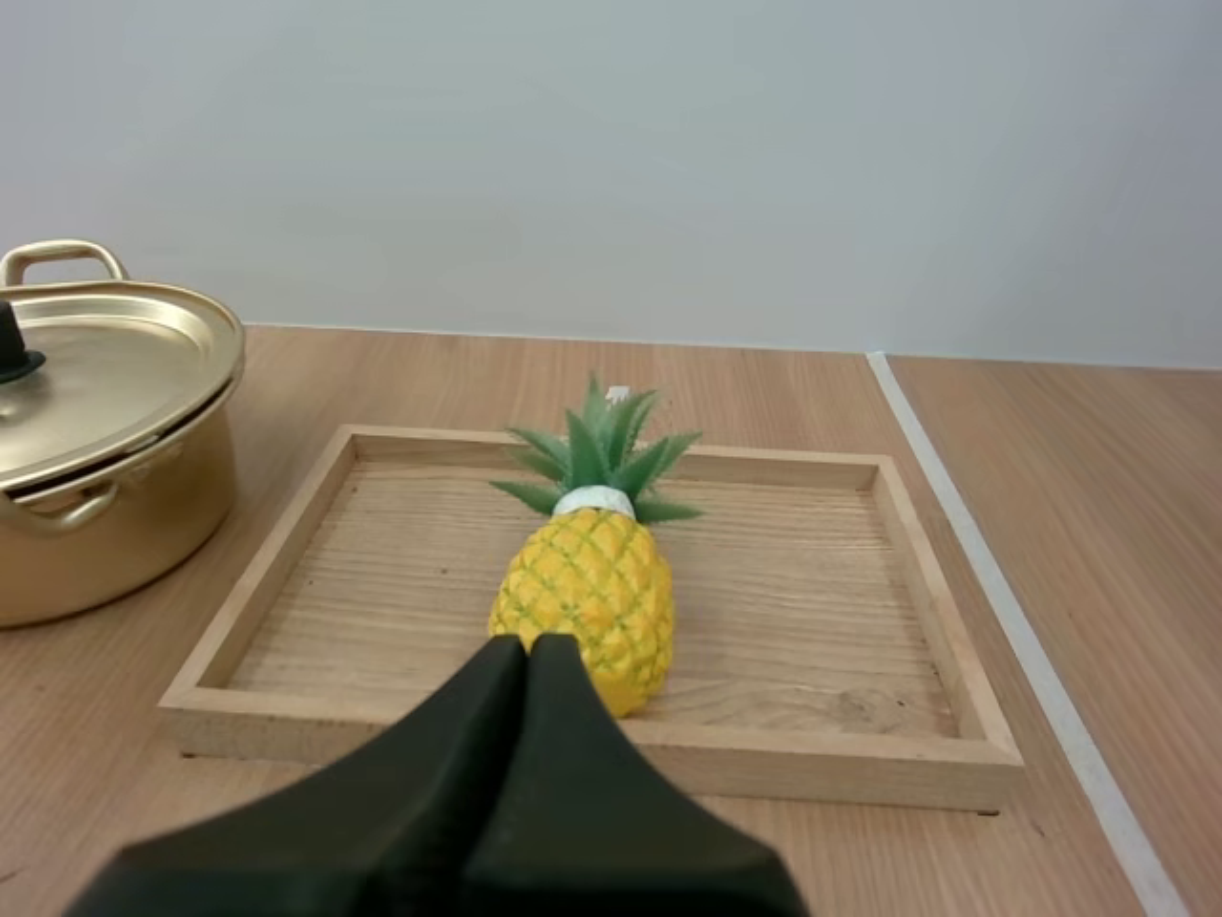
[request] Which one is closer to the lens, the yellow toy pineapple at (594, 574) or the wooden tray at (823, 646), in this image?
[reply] yellow toy pineapple
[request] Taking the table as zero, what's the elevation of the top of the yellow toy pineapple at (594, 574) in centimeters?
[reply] 6.9
